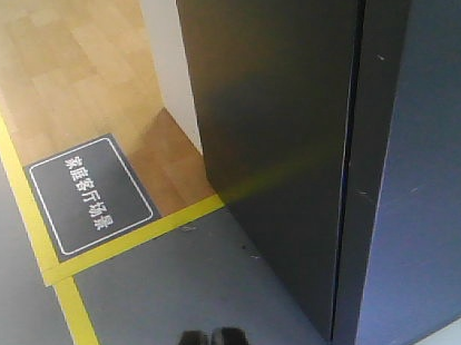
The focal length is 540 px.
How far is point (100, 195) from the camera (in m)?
1.504
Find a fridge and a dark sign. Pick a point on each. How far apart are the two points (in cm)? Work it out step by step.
Fridge: at (444, 163), depth ≈ 71.4 cm
Dark sign: at (89, 196), depth ≈ 150.7 cm
Gap in the image plane ≈ 64.5 cm
Depth gap = 150.7 - 71.4 = 79.3 cm
Total distance = √(gap in the image plane² + depth gap²) = √(64.5² + 79.3²) = 102.2 cm
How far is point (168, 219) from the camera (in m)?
1.421
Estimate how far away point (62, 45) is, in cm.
195.5
